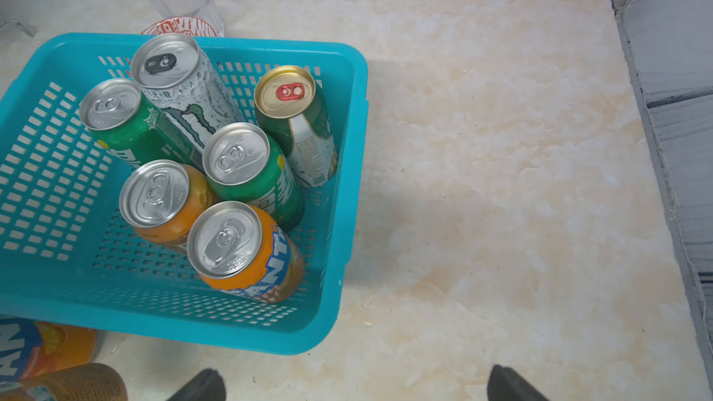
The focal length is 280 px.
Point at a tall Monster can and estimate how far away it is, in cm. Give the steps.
Position in the image: (175, 74)
Edge pixels: (158, 107), (213, 66)
Size in the image = √((213 - 158)² + (107 - 66)²) = 69 px
Actual size ≈ 5.2 cm
Distance from the camera = focal length × actual size / size in the image = 280 × 5.2 / 69 = 21.1 cm
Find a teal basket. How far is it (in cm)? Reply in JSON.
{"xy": [59, 263], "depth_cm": 29.5}
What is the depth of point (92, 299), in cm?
22.4
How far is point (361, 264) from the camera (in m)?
0.301
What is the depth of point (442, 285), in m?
0.289
